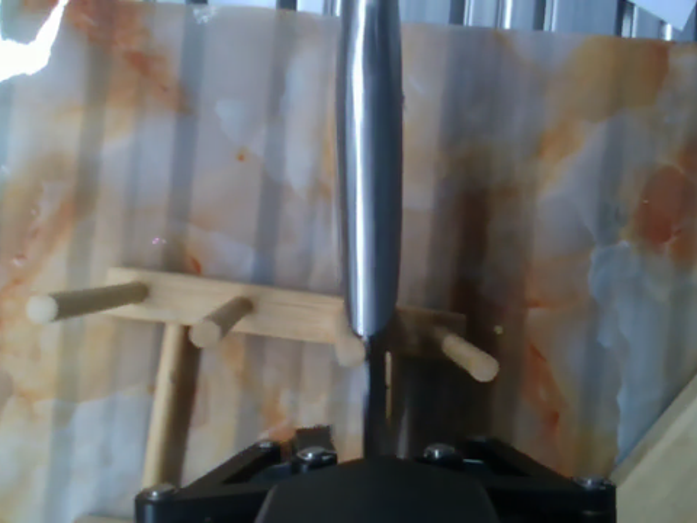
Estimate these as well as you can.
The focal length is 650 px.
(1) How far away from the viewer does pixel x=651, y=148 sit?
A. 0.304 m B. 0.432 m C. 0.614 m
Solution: A
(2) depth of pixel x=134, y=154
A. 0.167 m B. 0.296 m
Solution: B
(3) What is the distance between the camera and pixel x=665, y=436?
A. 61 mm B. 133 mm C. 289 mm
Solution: C
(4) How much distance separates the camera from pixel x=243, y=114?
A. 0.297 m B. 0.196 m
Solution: A
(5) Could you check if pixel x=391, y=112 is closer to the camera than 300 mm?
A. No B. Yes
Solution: B
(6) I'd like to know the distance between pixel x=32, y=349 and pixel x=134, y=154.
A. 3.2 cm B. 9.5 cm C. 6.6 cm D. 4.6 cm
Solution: B
